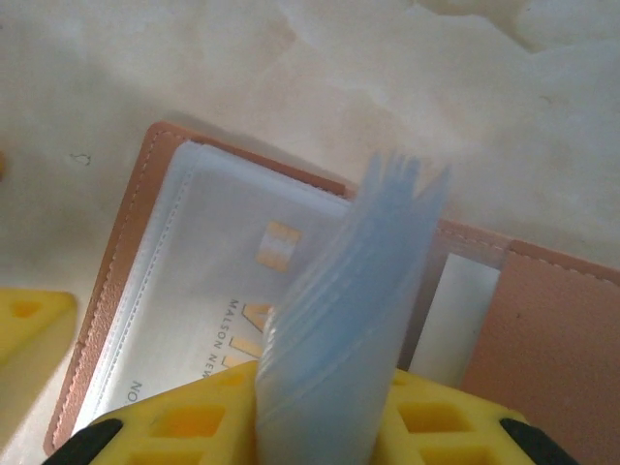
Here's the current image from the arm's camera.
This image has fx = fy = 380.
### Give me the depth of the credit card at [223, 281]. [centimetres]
Approximately 9.8 cm

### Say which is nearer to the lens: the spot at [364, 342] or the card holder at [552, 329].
The spot at [364, 342]

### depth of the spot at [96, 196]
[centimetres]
Approximately 11.9 cm

